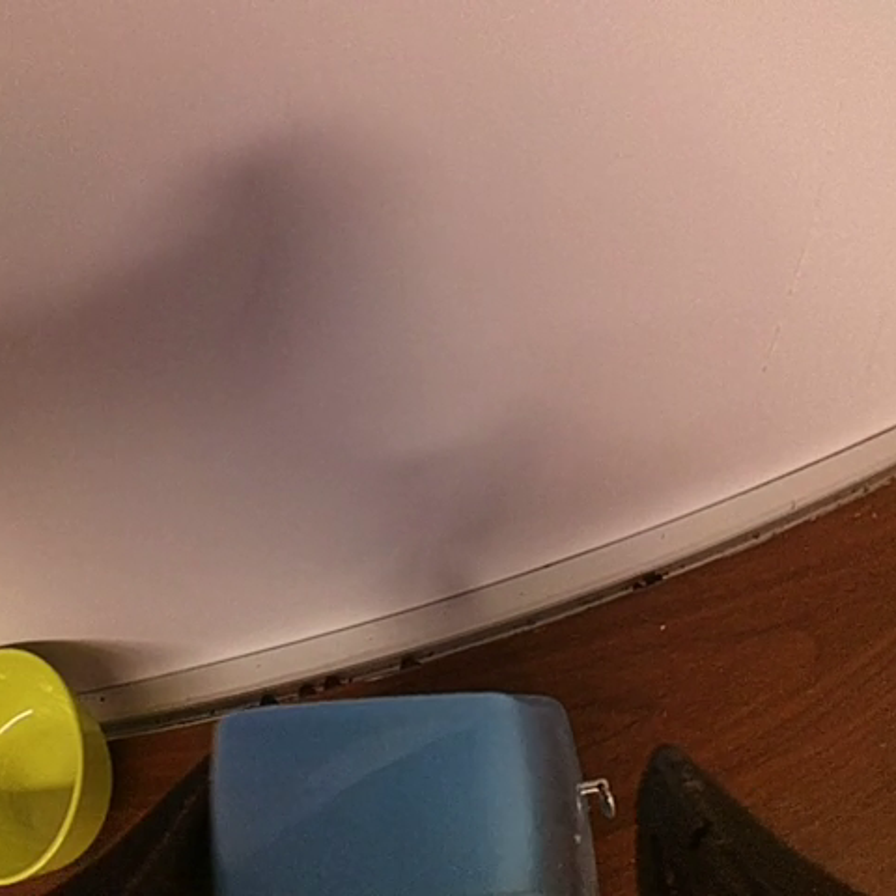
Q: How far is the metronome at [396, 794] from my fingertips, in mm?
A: ~33 mm.
